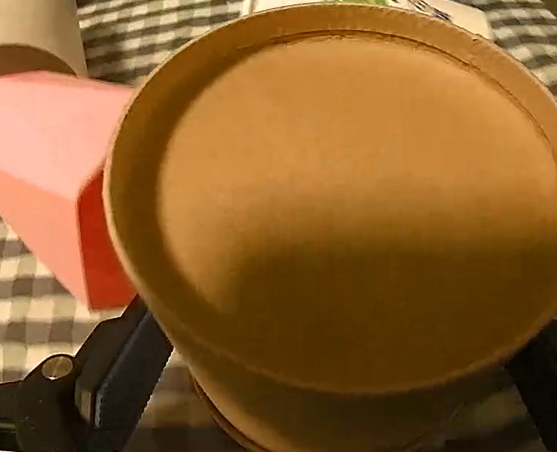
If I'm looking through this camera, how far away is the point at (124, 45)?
About 22.9 centimetres
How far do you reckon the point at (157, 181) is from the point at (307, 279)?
About 3.1 centimetres
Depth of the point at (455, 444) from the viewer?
About 11.2 centimetres
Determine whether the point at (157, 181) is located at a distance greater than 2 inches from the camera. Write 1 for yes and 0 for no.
1
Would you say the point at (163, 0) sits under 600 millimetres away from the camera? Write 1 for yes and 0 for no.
1
